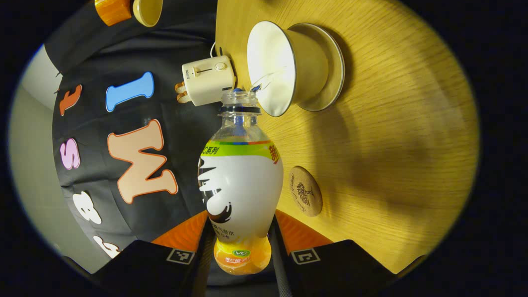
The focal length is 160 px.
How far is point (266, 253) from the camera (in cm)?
10.9
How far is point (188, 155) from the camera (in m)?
0.681
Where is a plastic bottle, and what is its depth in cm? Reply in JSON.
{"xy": [239, 161], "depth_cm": 8.9}
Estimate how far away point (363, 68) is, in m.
0.082
